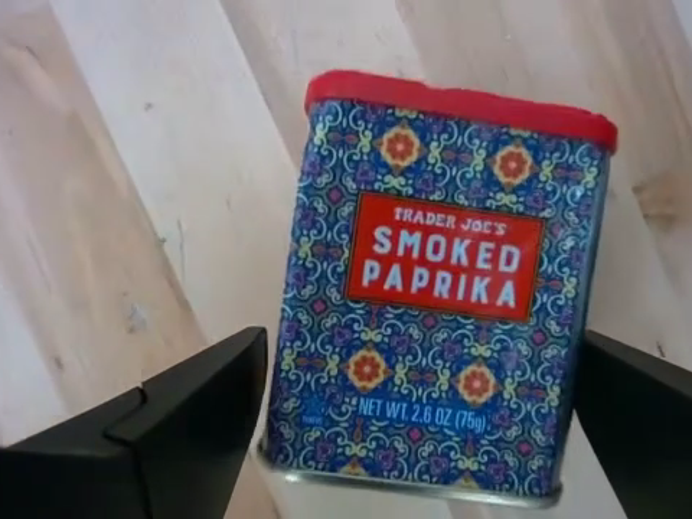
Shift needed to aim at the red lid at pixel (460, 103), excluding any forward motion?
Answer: 0.2 inches right, 2.1 inches up.
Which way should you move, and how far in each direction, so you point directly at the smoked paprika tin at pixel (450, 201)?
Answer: 0.2 inches right, 1.4 inches up.
